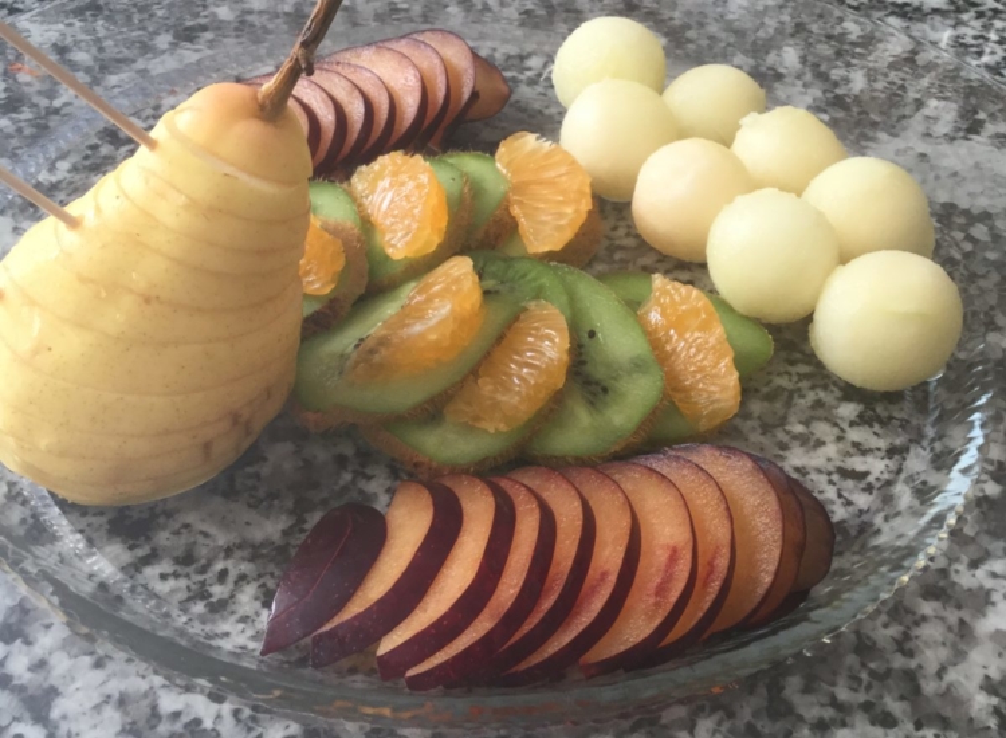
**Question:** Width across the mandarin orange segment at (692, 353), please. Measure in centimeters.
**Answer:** 1.5 cm

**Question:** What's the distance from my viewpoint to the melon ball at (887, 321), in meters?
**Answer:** 0.297 m

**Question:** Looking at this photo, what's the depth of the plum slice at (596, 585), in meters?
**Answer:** 0.252 m

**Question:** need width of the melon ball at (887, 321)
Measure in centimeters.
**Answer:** 2.9 cm

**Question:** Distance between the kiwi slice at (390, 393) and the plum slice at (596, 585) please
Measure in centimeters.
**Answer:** 6.0 cm

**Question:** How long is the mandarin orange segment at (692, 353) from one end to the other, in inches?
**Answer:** 1.3 in

